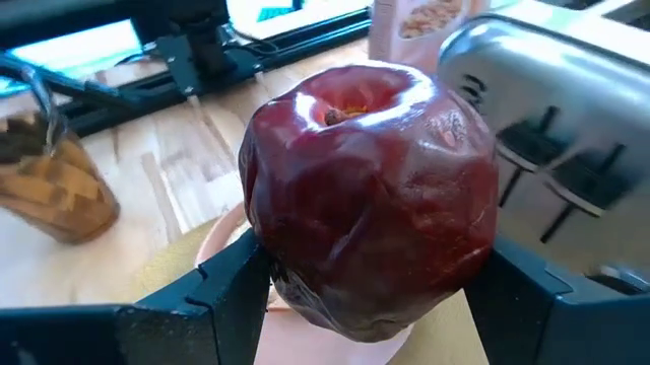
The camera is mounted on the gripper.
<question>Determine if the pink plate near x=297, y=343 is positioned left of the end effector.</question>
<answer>yes</answer>
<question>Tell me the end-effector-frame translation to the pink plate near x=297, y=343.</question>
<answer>left by 0.038 m / down by 0.151 m / forward by 0.100 m</answer>
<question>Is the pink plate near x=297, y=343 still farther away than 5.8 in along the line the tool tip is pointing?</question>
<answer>no</answer>
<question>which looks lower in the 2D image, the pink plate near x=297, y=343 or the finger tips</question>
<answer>the pink plate near x=297, y=343</answer>
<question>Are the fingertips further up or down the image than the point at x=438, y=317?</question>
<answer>up</answer>
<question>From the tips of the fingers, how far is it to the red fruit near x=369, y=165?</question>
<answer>0.052 m</answer>
